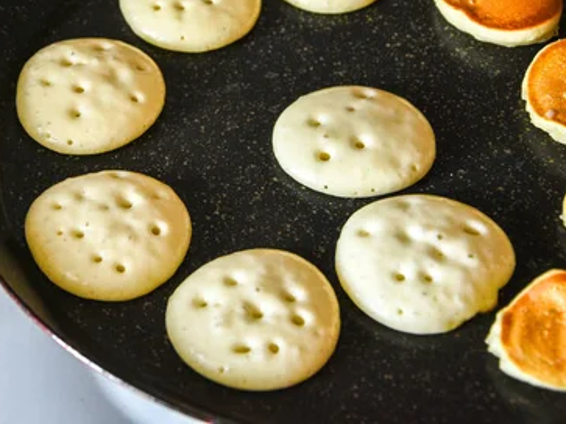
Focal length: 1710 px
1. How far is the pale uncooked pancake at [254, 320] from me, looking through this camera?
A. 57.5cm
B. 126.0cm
A
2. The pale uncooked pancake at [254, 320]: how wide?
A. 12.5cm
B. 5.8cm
B
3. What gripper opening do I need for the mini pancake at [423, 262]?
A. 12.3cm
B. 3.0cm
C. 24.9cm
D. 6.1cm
D
